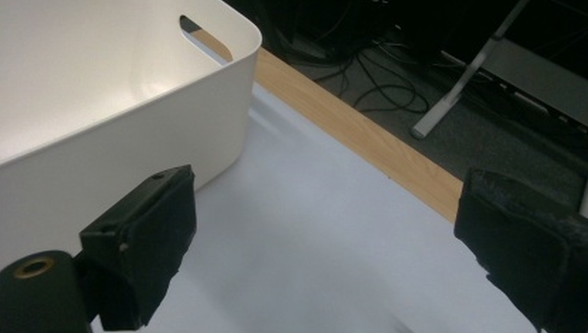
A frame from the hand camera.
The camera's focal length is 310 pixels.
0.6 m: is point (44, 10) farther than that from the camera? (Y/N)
N
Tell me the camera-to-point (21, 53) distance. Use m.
0.27
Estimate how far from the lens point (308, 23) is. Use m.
1.49
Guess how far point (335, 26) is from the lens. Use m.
1.40
